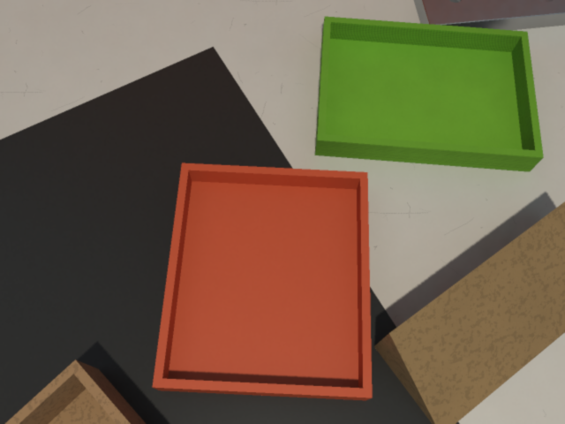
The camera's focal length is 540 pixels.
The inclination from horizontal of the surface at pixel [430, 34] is 90°.
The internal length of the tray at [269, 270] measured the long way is 12.5 cm.
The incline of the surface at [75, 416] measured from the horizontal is 0°.
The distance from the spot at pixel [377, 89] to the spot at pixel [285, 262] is 14.5 cm.
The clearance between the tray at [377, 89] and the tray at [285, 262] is 2.1 cm.
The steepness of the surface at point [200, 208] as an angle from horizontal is 0°.
